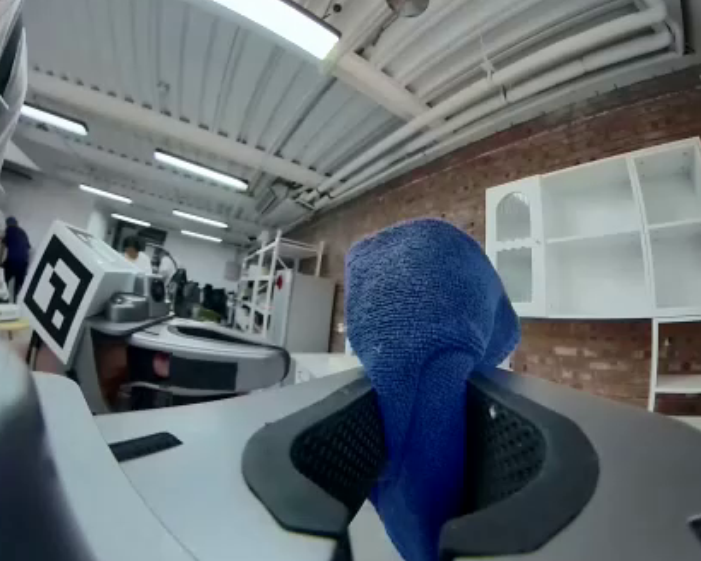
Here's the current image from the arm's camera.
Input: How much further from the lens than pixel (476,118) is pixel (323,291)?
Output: 1.63m
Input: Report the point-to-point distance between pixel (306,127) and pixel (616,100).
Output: 2.66m
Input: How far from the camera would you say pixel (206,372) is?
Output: 0.17m
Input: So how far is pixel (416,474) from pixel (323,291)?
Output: 2.88m
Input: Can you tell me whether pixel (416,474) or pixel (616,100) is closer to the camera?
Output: pixel (416,474)
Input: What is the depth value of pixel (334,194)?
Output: 3.02m
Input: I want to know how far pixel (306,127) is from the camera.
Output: 2.45m
